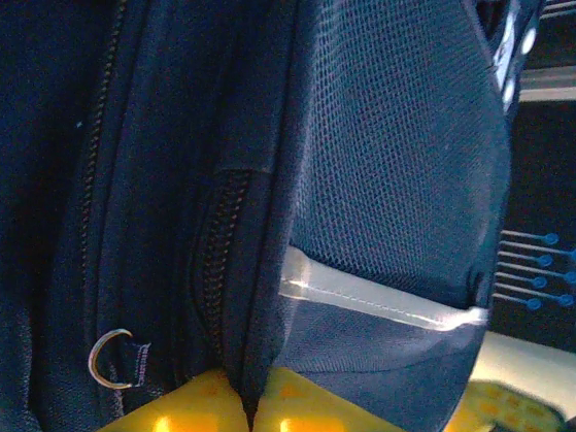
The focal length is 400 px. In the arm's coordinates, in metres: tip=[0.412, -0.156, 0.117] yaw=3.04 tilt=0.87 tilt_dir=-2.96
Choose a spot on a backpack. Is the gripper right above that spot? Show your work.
Backpack: pixel (257, 185)
Going straight down, the gripper lands at: (177, 354)
Error right in the picture ≈ 0.000 m
Error up in the picture ≈ 0.048 m
Picture right, in the arm's axes = (cos(yaw), sin(yaw)) = (cos(3.04), sin(3.04)) = (-0.995, 0.101)
Picture up, in the arm's axes = (-sin(yaw), cos(yaw)) = (-0.101, -0.995)
Move = error right × picture right + error up × picture up = 0.000 × (-0.995, 0.101) + 0.048 × (-0.101, -0.995) = (-0.005, -0.048) m
Target = tip + move = (0.412, -0.156) + (-0.005, -0.048) = (0.407, -0.204) m
Distance to move = √((-0.005)² + (-0.048)²) = 0.048 m
Lined up (within 0.02 m)? 0.048 ≥ 0.02, so no
